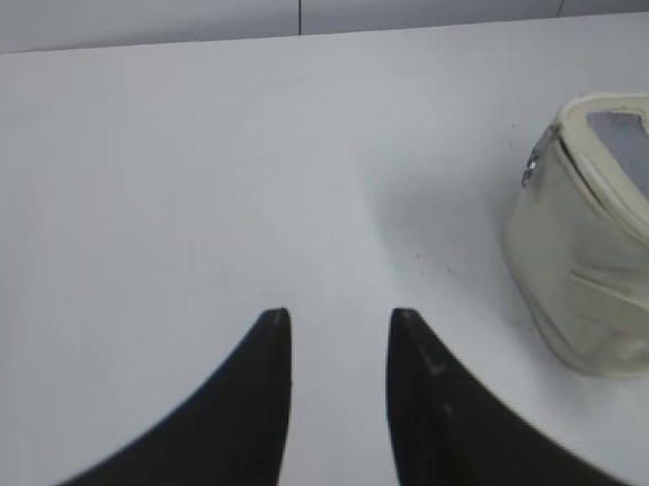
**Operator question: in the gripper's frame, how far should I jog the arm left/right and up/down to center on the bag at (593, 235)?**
Right by 16.0 centimetres; down by 6.4 centimetres.

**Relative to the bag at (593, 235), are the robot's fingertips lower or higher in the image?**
Lower.

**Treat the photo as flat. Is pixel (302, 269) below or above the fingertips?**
Above.

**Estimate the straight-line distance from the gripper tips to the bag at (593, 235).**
27.0 centimetres.

